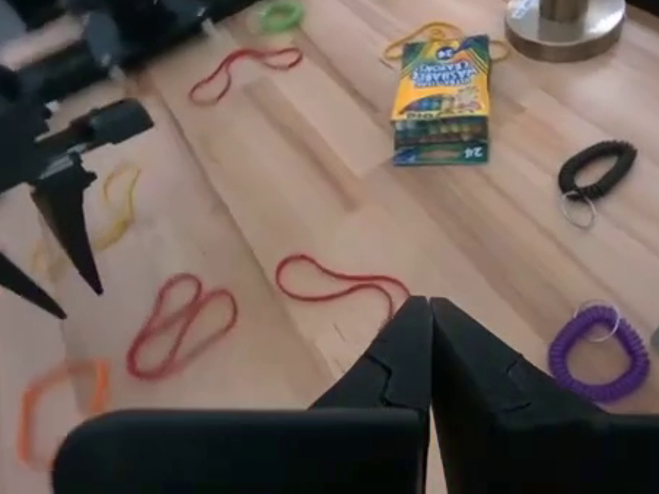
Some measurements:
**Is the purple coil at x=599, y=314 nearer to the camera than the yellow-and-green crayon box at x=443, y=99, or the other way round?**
the purple coil

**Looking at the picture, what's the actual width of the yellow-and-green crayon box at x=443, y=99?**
2.8 inches

